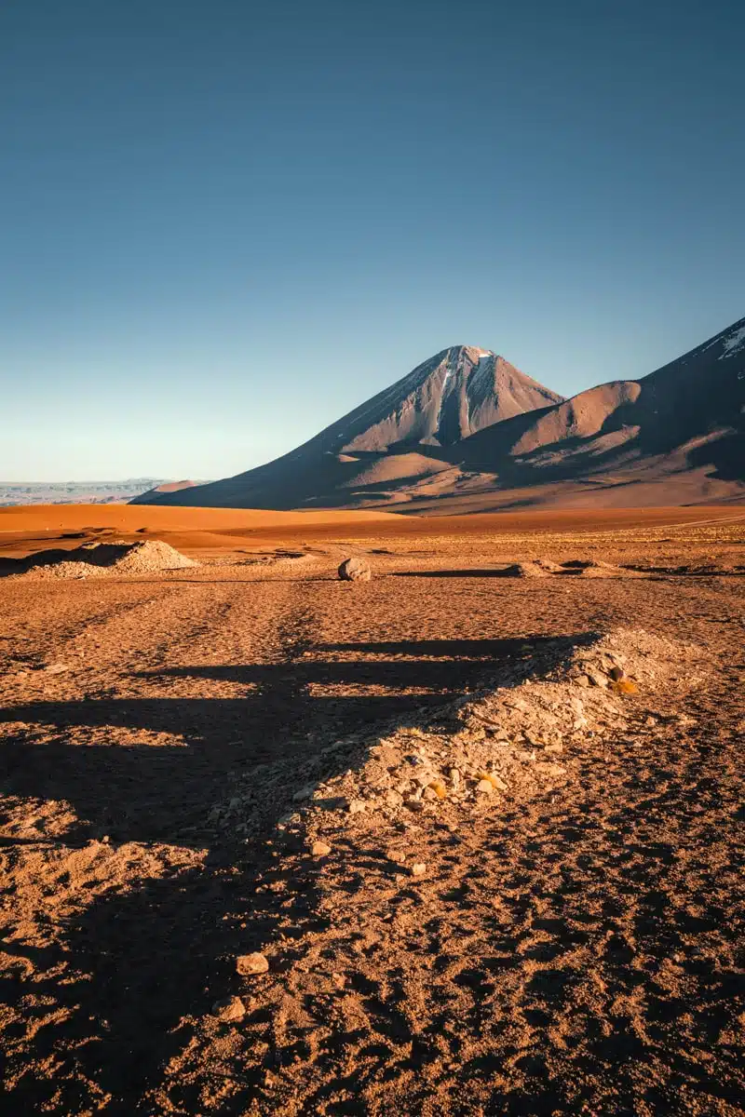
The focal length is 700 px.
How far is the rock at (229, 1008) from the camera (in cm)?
398.4
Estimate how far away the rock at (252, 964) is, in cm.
432.8
